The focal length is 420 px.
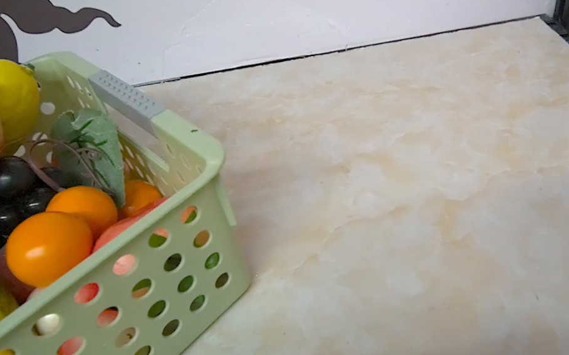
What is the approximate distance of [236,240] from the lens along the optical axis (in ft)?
0.705

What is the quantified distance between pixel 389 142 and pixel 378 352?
15.4cm

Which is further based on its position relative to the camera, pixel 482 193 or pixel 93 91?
pixel 93 91

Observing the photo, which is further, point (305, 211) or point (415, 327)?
point (305, 211)

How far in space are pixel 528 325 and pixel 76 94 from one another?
313 millimetres

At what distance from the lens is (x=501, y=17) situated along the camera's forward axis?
1.431ft

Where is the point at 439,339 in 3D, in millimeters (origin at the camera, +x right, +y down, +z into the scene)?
(75, 73, 192)

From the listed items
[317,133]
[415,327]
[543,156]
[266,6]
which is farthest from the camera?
[266,6]

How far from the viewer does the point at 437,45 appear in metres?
0.393

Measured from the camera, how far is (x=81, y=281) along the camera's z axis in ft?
0.542

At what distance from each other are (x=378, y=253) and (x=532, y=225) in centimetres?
9.2

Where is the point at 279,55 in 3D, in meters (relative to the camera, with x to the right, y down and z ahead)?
(-0.001, -0.129, 0.476)

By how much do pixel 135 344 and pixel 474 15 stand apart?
0.437 meters

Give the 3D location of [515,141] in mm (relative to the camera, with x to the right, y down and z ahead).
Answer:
(166, -24, 274)

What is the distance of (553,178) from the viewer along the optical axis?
0.791ft

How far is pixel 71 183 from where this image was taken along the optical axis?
27.8cm

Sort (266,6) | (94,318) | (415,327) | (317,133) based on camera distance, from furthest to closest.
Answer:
(266,6), (317,133), (415,327), (94,318)

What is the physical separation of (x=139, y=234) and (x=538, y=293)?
0.186 m

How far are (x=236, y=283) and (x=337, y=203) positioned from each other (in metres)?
0.082

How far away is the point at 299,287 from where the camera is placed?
235 mm

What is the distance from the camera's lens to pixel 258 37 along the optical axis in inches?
18.49

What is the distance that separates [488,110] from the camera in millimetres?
305

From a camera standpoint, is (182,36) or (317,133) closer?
(317,133)
